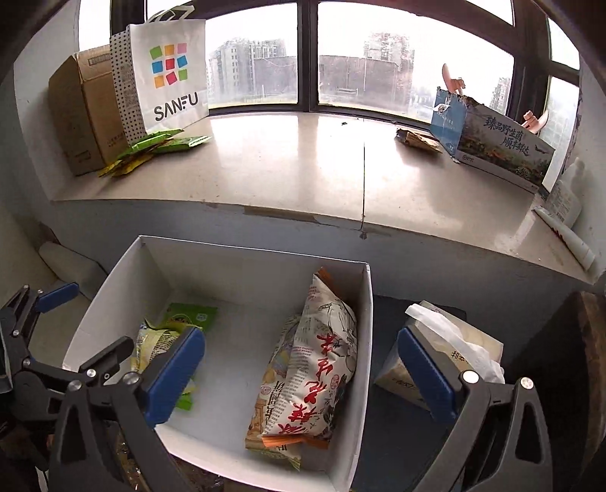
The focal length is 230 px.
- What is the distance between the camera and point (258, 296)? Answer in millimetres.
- 286 millimetres
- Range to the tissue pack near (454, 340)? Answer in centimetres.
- 15.3 centimetres
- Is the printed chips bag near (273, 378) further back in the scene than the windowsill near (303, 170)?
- nope
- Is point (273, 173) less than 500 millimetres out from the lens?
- yep
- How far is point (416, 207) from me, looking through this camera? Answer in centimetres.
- 27.1 centimetres
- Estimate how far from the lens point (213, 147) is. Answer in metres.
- 0.424 metres
